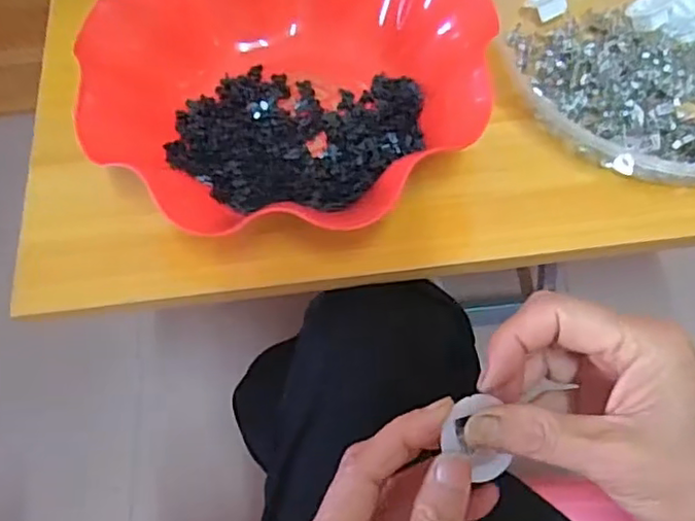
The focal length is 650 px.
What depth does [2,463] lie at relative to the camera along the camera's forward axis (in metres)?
0.86

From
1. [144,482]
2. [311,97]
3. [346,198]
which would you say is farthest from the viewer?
[144,482]

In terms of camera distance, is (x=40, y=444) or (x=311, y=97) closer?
(x=311, y=97)

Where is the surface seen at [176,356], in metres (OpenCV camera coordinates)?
(-0.229, 0.130, 0.880)

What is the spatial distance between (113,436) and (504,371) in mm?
727

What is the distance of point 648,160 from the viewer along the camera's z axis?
1.236 ft

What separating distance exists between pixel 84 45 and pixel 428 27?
0.655 ft

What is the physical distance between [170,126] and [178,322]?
1.710 ft

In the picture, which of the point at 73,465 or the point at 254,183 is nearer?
the point at 254,183

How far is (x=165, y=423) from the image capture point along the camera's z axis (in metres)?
0.85

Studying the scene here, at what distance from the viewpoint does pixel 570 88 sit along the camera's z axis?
0.41m

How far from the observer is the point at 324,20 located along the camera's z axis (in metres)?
0.43

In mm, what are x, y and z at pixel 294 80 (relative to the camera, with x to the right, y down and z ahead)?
(-34, -117, 432)

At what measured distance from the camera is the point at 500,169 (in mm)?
397

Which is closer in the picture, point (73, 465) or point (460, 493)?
point (460, 493)

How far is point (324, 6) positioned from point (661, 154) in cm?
23.0

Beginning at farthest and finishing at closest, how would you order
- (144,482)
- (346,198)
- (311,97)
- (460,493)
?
(144,482) → (311,97) → (346,198) → (460,493)

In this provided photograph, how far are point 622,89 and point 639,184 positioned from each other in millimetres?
64

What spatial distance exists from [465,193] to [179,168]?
0.17 metres

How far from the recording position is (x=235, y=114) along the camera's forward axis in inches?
16.35

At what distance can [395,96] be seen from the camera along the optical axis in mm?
410

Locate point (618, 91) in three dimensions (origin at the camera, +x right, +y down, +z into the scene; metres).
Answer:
(0.169, -0.105, 0.405)

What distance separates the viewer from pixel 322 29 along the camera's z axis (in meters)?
0.43
